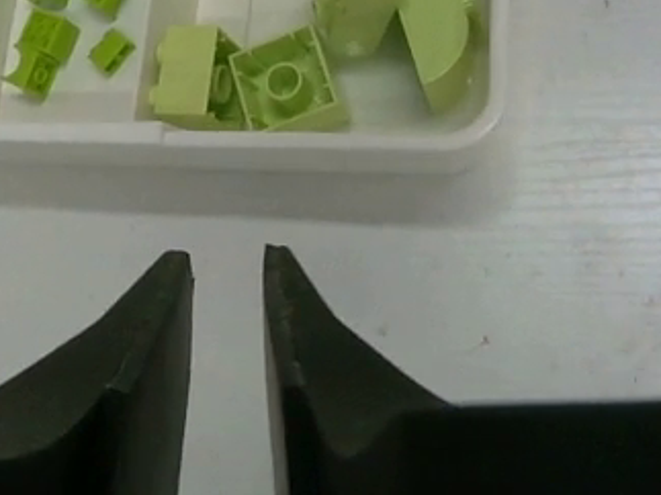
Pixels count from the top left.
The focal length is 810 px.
Between the surface at <496, 479> and the surface at <199, 158>, which is nearer the lens?
The surface at <496, 479>.
Between the surface at <434, 117> and the surface at <348, 365>, which is nearer the lens?
The surface at <348, 365>.
How far from the camera would you say the surface at <557, 29> is?
271 millimeters.
Checking: how far is the surface at <162, 232> from my camera right now?
298 millimeters.
Depth to the surface at <213, 483>, please.
281 millimeters.
What's the straight distance from the surface at <557, 29> over to the surface at <213, 483>?
191 millimeters.
distance the surface at <199, 158> and the surface at <162, 232>
46 millimeters.
